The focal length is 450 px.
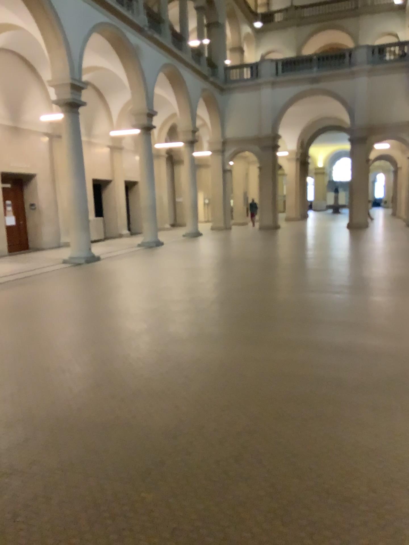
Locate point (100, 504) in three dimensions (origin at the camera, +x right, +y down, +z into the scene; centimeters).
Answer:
(-53, 123, 232)

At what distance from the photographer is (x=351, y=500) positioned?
7.52 ft

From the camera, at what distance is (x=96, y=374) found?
404 cm

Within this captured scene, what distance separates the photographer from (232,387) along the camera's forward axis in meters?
3.70

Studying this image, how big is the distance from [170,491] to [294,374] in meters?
1.82

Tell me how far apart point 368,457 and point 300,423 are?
527 millimetres

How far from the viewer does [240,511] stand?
88.5 inches

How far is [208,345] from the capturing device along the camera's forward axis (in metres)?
4.73

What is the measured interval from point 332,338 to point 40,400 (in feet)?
9.74

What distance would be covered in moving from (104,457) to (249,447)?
89cm

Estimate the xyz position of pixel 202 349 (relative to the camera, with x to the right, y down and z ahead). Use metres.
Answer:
(-0.01, 0.85, 4.62)

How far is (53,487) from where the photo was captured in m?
2.46

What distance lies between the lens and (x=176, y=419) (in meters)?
3.18

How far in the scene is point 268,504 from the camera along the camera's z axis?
7.49ft

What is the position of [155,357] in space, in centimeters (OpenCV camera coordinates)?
(-47, 89, 441)

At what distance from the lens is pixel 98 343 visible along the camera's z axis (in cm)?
486

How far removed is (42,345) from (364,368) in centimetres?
326
